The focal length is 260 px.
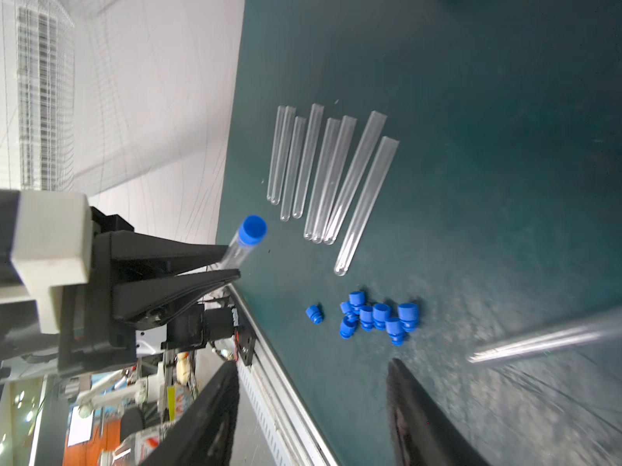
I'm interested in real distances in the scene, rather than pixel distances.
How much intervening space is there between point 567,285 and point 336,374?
23.6 cm

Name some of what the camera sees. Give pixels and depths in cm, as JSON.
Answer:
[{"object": "stopper", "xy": [252, 229], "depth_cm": 15.1}]

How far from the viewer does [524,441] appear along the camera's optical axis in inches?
6.72

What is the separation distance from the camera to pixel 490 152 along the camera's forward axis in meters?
0.19

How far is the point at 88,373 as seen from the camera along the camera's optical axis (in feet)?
0.48

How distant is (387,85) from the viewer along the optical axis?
27.3cm

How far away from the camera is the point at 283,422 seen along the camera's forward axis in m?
0.40

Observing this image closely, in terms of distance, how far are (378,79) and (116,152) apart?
64.3 cm

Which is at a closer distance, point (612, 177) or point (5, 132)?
point (612, 177)

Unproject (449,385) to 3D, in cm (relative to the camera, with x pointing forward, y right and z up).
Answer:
(20.9, 10.8, -11.1)

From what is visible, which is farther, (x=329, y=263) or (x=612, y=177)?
(x=329, y=263)

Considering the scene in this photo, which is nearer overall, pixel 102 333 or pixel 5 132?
pixel 102 333

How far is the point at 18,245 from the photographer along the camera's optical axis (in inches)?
3.73

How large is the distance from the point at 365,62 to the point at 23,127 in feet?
2.22

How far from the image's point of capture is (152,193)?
0.68 meters

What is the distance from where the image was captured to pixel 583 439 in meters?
0.15

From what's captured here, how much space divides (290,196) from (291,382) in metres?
0.26

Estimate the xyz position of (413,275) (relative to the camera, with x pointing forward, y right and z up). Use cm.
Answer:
(23.9, 9.3, -3.5)
